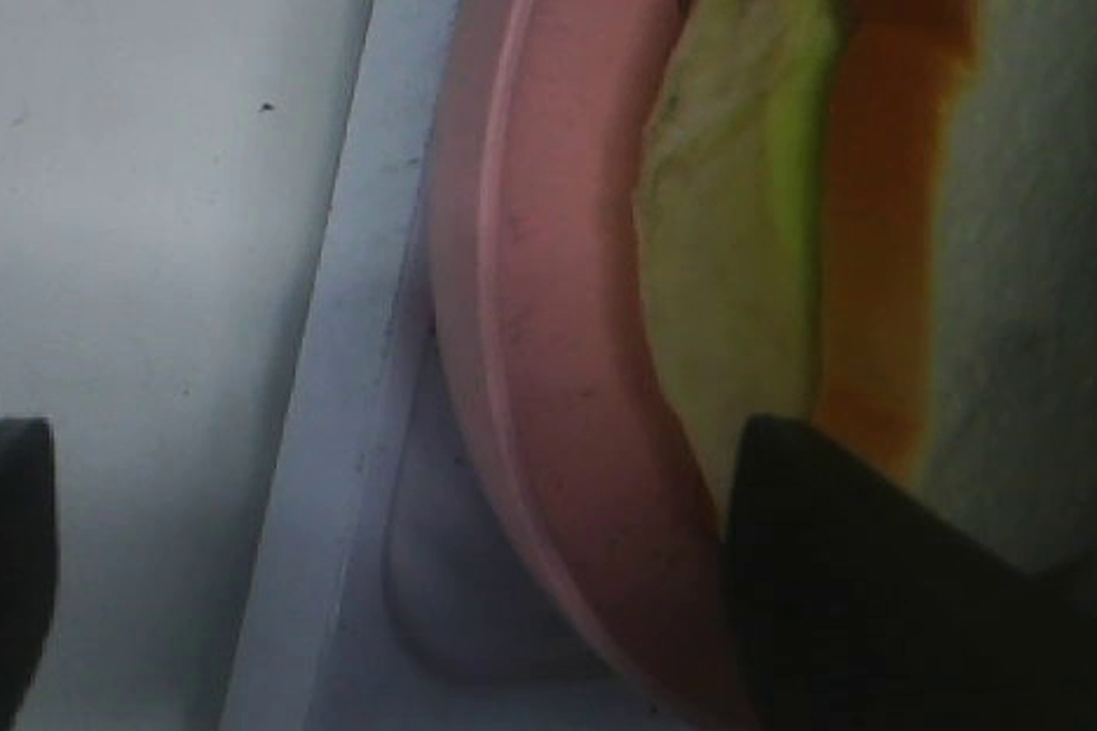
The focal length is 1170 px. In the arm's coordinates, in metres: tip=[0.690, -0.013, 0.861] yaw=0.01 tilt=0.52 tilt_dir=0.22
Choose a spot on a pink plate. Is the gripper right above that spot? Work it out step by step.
Pink plate: at (568, 22)
Going straight down, the gripper lands at: (80, 224)
Error right in the picture ≈ 0.066 m
Error up in the picture ≈ 0.040 m
Picture right, in the arm's axes = (cos(yaw), sin(yaw)) = (cos(0.01), sin(0.01)) = (1.000, 0.010)
Picture up, in the arm's axes = (-sin(yaw), cos(yaw)) = (-0.010, 1.000)
Move = error right · picture right + error up · picture up = 0.066 · (1.000, 0.010) + 0.040 · (-0.010, 1.000) = (0.066, 0.041) m
New position = tip + move = (0.690, -0.013) + (0.066, 0.041) = (0.756, 0.028) m
Distance to move = √(0.066² + 0.041²) = 0.078 m
Lined up (within 0.02 m)? 0.078 ≥ 0.02, so no
